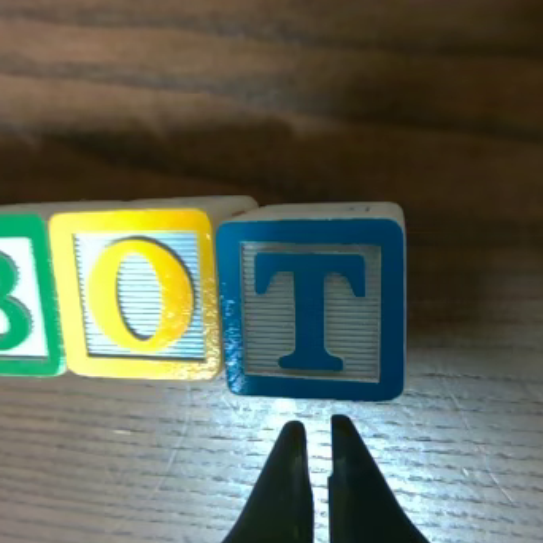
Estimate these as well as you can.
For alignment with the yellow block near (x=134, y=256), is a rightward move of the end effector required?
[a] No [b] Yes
a
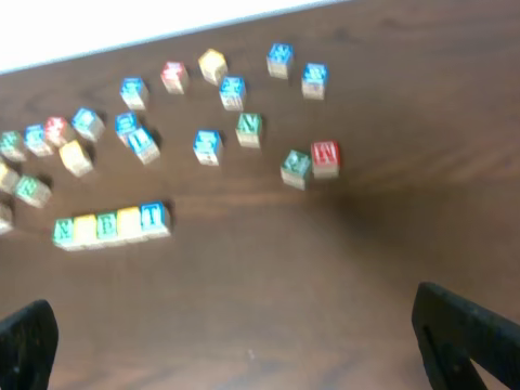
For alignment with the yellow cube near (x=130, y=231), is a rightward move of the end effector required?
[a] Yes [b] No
b
